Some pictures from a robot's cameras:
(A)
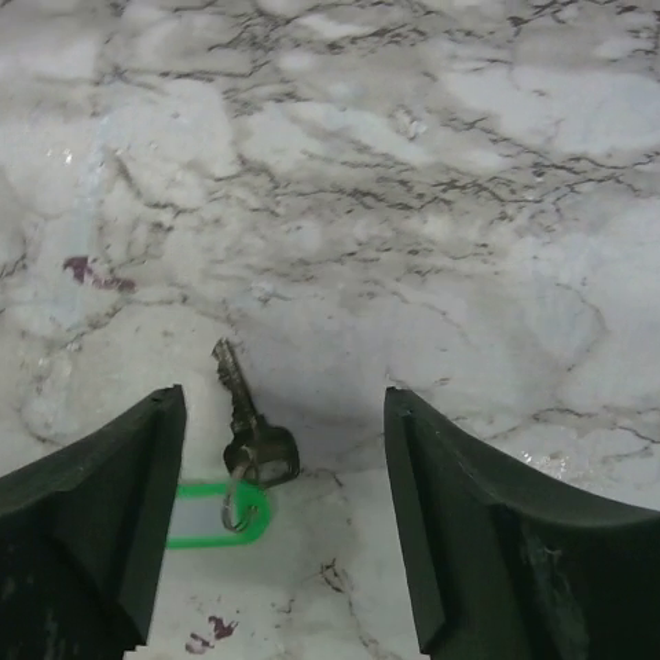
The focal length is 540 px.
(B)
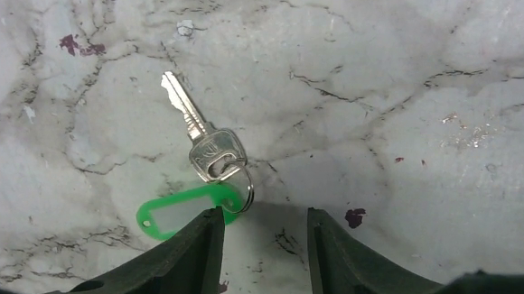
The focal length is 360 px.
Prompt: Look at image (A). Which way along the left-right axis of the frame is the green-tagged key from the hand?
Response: Left

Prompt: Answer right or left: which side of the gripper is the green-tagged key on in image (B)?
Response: Left

